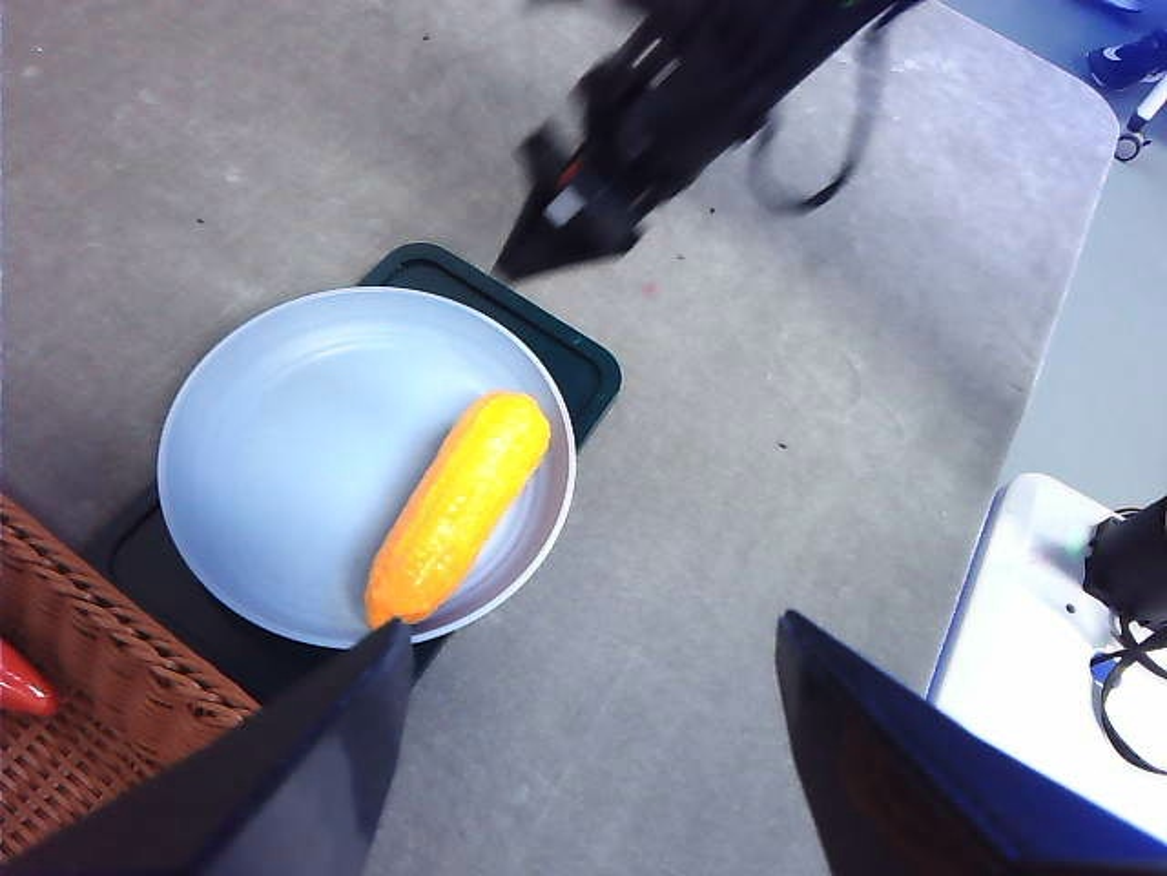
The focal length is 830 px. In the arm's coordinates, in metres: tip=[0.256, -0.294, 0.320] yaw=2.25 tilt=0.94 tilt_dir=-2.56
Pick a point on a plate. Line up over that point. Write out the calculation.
Plate: pixel (301, 433)
Going straight down, the gripper lands at: (511, 866)
Error right in the picture ≈ -0.125 m
Error up in the picture ≈ 0.204 m
Picture right, in the arm's axes = (cos(yaw), sin(yaw)) = (cos(2.25), sin(2.25)) = (-0.628, 0.778)
Picture up, in the arm's axes = (-sin(yaw), cos(yaw)) = (-0.778, -0.628)
Move = error right × picture right + error up × picture up = -0.125 × (-0.628, 0.778) + 0.204 × (-0.778, -0.628) = (-0.080, -0.225) m
Goal = tip + move = (0.256, -0.294) + (-0.080, -0.225) = (0.176, -0.519) m
Length of the move = √((-0.080)² + (-0.225)²) = 0.239 m
Lined up to begin with (within 0.02 m)? 0.239 ≥ 0.02, so no
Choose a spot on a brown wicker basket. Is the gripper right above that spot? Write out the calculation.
Brown wicker basket: pixel (143, 701)
Going straight down, the gripper lands at: (511, 866)
Error right in the picture ≈ -0.155 m
Error up in the picture ≈ 0.053 m
Picture right, in the arm's axes = (cos(yaw), sin(yaw)) = (cos(2.25), sin(2.25)) = (-0.628, 0.778)
Picture up, in the arm's axes = (-sin(yaw), cos(yaw)) = (-0.778, -0.628)
Move = error right × picture right + error up × picture up = -0.155 × (-0.628, 0.778) + 0.053 × (-0.778, -0.628) = (0.056, -0.154) m
Goal = tip + move = (0.256, -0.294) + (0.056, -0.154) = (0.312, -0.448) m
Length of the move = √(0.056² + (-0.154)²) = 0.164 m
Lined up (within 0.02 m)? 0.164 ≥ 0.02, so no
